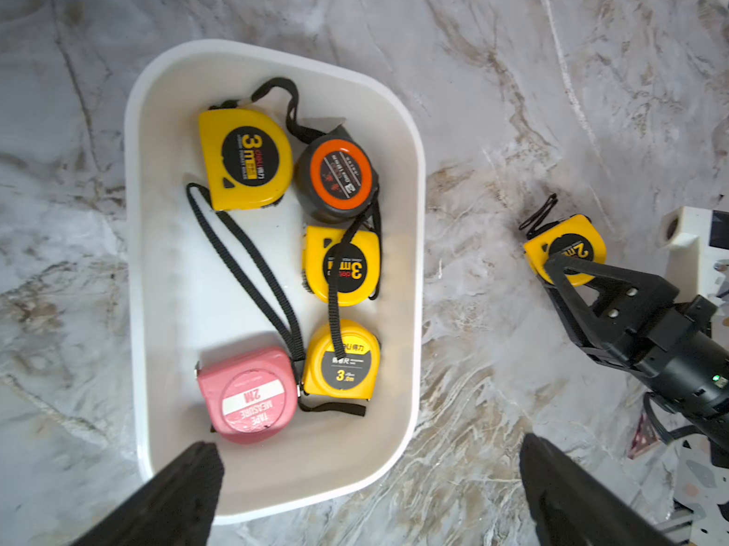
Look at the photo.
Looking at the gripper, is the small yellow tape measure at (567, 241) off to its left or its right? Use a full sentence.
Horizontally, the small yellow tape measure at (567, 241) is offset from the gripper to the right.

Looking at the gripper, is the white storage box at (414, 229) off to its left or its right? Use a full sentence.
Horizontally, the white storage box at (414, 229) is offset from the gripper to the right.

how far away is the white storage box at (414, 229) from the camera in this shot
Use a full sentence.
The camera sees the white storage box at (414, 229) at a depth of 21.2 centimetres.

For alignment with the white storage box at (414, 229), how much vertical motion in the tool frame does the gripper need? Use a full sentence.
To bring the jaws onto the white storage box at (414, 229) vertically in the wrist view, the gripper should travel 1.9 centimetres up.

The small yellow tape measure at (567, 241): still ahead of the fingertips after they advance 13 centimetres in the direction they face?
yes

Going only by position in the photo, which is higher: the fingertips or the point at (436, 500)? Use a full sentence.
The fingertips are higher in the photo.

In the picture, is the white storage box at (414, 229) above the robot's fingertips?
Yes.

